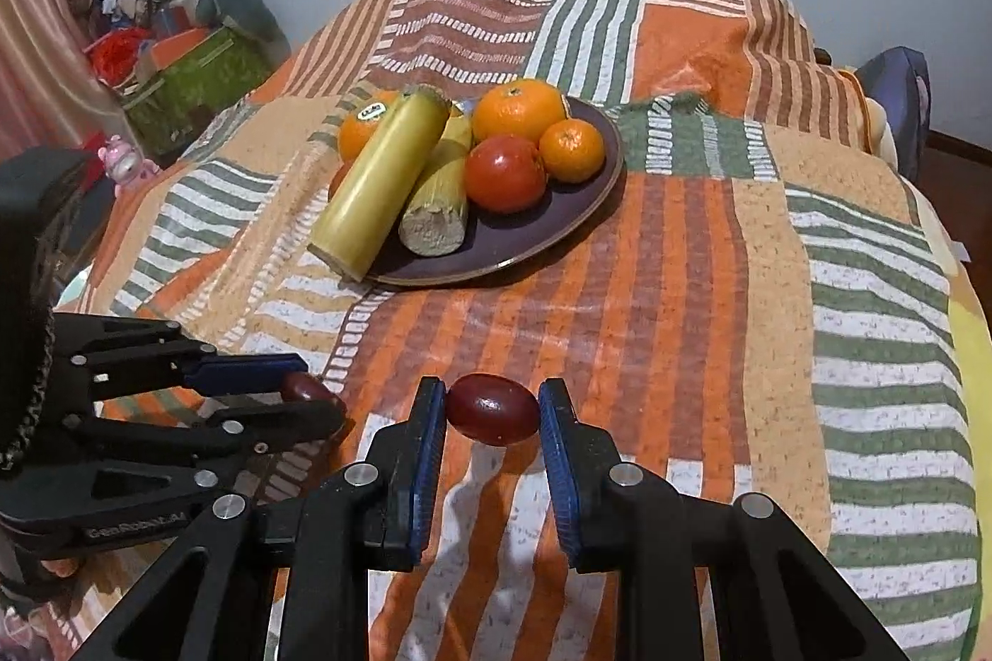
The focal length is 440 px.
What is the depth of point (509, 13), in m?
0.423
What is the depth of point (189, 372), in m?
0.148
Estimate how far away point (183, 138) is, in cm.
121.2
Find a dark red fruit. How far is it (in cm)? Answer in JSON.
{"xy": [492, 408], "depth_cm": 11.6}
